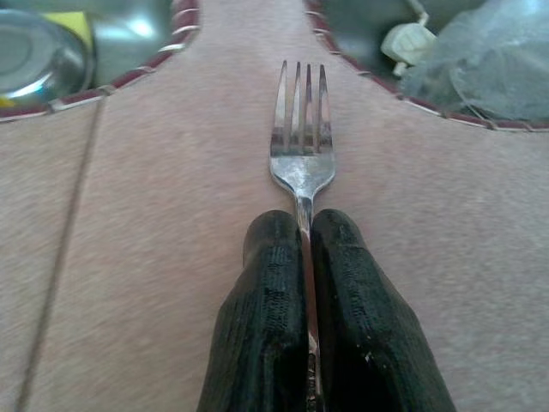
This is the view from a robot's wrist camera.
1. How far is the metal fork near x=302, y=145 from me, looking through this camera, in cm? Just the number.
12.8
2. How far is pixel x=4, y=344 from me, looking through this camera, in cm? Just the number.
8.1
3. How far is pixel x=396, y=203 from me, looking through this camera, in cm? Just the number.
11.7
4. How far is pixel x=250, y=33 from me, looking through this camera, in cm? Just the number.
16.7
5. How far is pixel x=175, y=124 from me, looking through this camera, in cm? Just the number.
12.7
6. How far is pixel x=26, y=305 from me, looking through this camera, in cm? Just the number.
8.7
